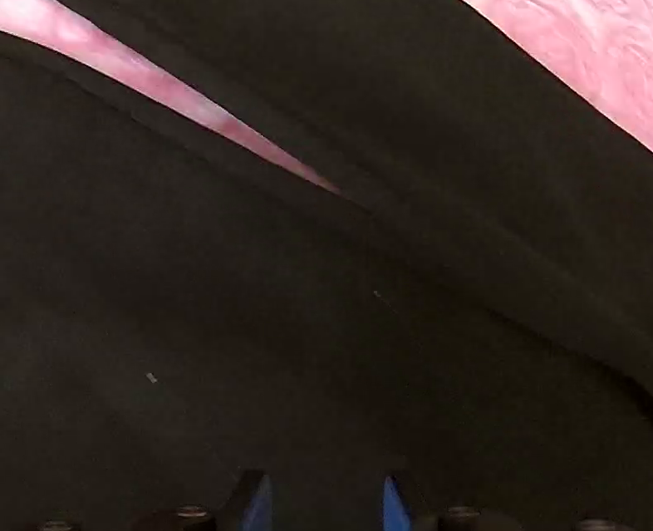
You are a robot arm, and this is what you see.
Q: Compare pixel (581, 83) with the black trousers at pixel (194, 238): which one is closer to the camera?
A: The black trousers at pixel (194, 238)
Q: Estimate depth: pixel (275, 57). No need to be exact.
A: 27 cm
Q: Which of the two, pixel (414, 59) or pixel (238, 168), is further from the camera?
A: Pixel (414, 59)
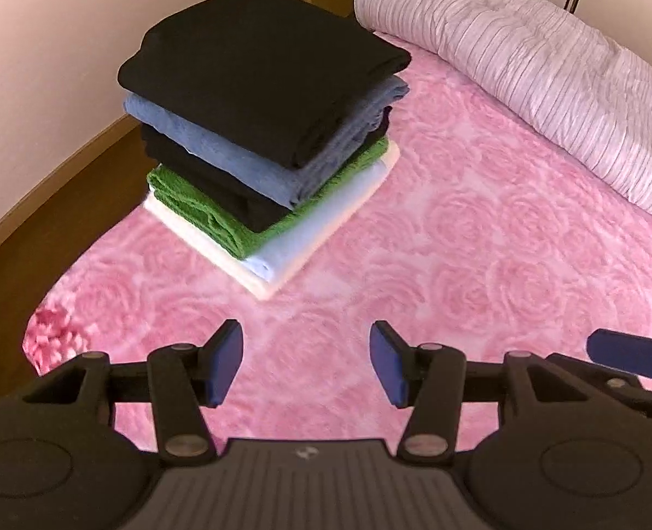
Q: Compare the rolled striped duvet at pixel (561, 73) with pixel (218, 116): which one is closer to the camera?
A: Pixel (218, 116)
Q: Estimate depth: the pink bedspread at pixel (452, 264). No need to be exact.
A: 58 cm
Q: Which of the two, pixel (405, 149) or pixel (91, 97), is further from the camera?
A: Pixel (91, 97)
